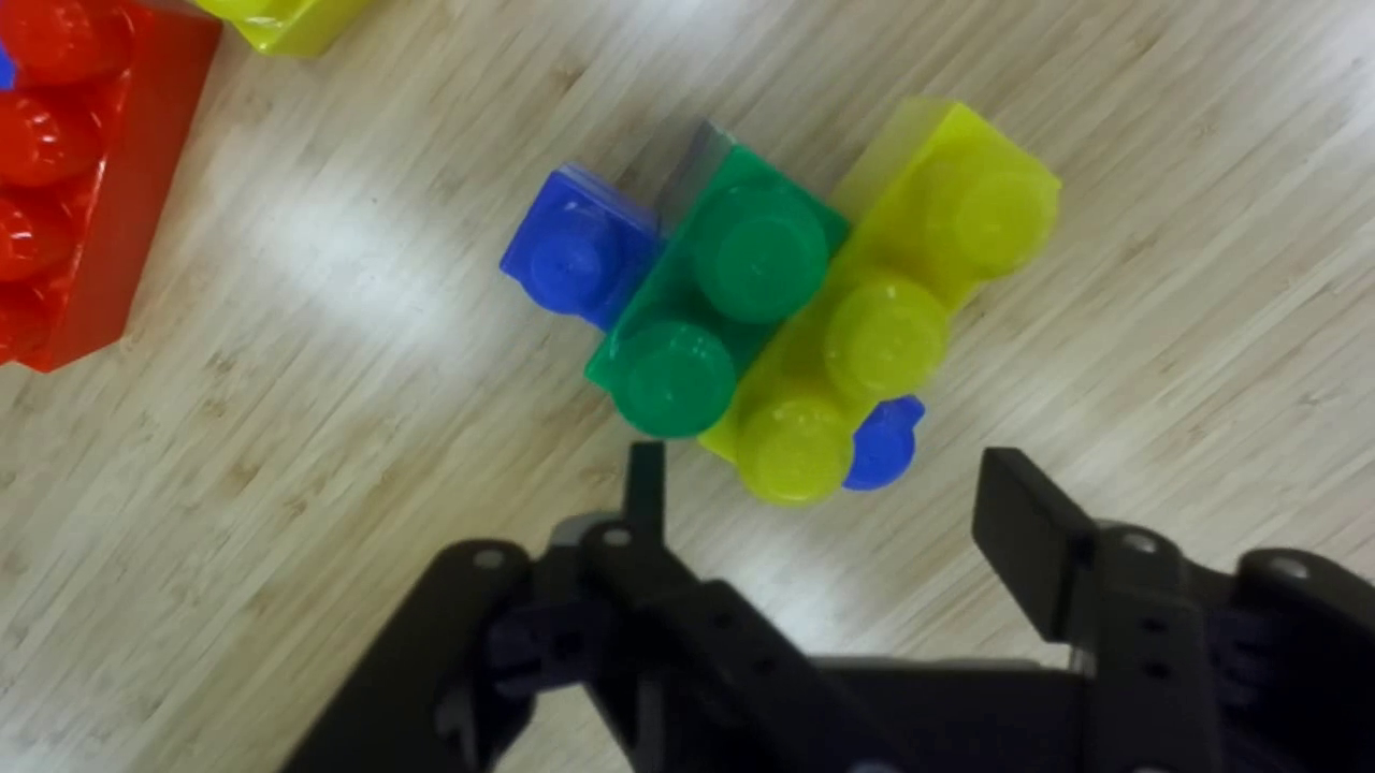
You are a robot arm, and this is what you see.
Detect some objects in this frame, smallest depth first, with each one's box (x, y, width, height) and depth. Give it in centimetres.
- green toy block: [585, 125, 265, 313]; 15.1 cm
- yellow toy block: [699, 98, 361, 407]; 15.4 cm
- blue toy block: [500, 165, 161, 167]; 18.9 cm
- blue toy block: [843, 396, 82, 96]; 21.2 cm
- red toy block: [0, 0, 222, 371]; 23.2 cm

